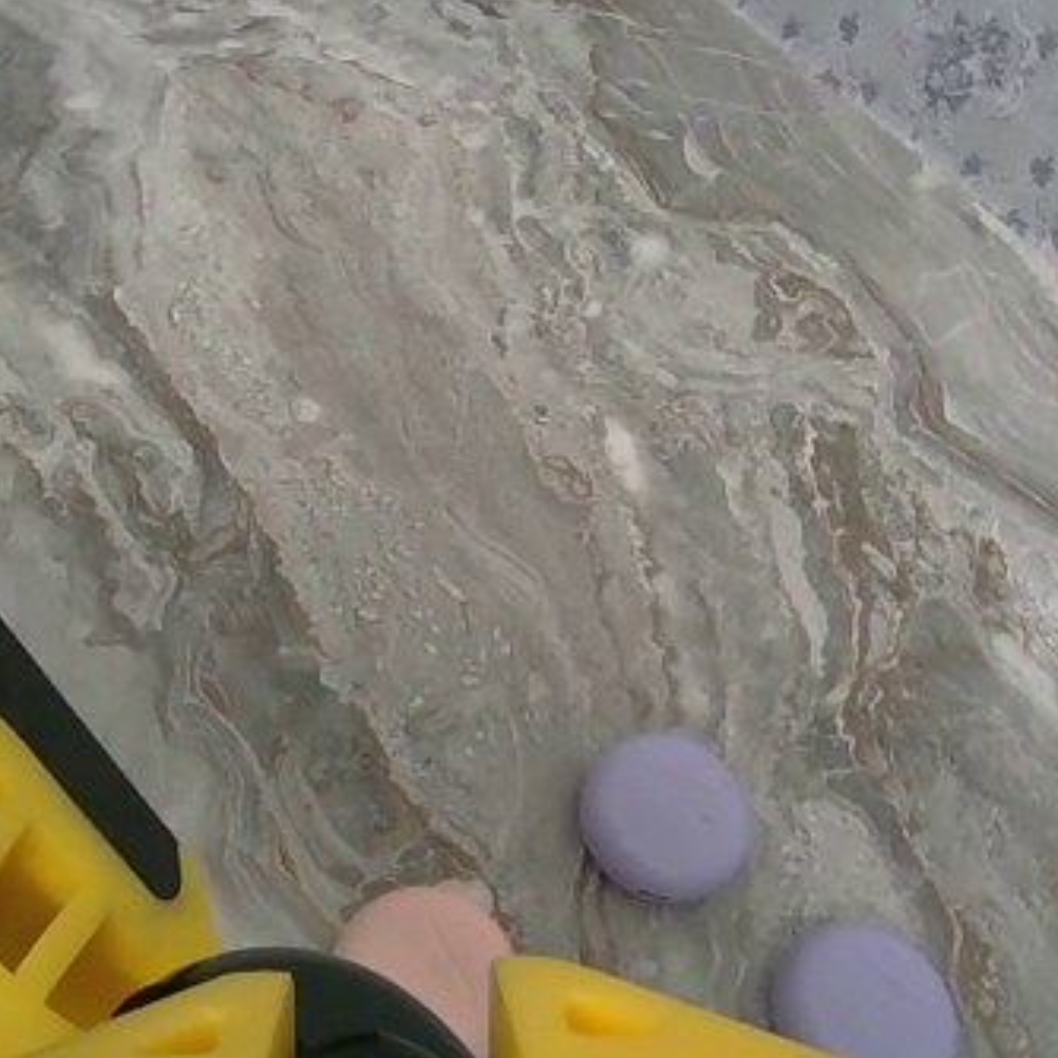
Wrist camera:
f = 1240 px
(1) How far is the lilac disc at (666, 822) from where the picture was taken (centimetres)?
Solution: Estimated at 34.9 cm.
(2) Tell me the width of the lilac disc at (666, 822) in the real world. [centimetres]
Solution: That'd be about 4.8 cm.
